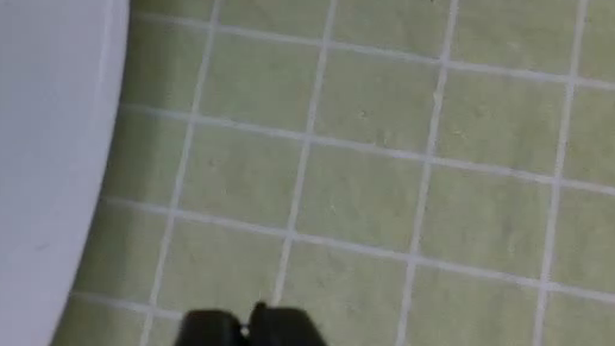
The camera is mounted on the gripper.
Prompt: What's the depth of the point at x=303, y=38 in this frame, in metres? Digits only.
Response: 0.434

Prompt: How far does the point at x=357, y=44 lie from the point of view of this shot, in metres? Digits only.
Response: 0.431

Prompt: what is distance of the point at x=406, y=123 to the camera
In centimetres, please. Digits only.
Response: 42.3

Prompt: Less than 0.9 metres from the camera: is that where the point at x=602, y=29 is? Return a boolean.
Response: True

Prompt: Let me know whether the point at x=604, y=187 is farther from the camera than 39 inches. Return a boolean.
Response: False

